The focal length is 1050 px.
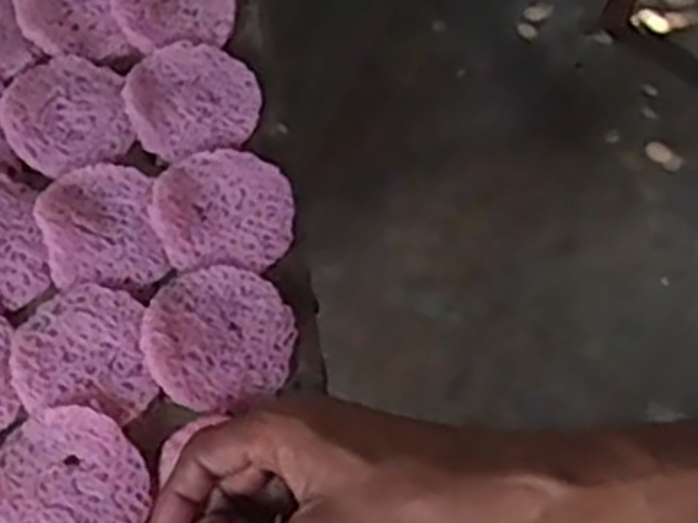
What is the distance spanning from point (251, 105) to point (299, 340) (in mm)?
147

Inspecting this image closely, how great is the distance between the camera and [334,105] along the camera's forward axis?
1.692 m

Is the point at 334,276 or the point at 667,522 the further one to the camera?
the point at 334,276

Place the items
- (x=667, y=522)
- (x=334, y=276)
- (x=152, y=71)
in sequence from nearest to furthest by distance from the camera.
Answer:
(x=667, y=522)
(x=152, y=71)
(x=334, y=276)

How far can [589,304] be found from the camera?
157.2cm

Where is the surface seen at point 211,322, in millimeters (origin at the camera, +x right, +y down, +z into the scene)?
(-72, 32, 541)

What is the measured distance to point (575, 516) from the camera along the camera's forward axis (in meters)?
0.397

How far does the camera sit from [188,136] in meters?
0.589

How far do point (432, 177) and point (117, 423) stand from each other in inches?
46.21

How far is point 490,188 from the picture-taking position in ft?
5.369

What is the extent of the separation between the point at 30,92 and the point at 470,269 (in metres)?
1.055

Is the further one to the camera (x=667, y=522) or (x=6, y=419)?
(x=6, y=419)

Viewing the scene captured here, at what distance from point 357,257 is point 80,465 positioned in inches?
41.85

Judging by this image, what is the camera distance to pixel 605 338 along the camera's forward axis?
1548mm

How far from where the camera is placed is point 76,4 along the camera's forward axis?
623 millimetres

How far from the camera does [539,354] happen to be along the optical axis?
1.511 m

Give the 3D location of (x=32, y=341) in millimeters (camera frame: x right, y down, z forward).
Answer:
(-160, 41, 515)

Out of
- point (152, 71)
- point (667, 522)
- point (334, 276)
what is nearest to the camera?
point (667, 522)

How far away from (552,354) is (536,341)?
2.7 centimetres

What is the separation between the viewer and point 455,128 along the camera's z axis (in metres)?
1.698

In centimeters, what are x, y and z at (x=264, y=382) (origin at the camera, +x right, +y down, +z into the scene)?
(-4.4, 6.1, 53.3)

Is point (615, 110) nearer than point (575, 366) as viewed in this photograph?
No

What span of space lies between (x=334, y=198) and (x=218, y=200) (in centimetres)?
100.3
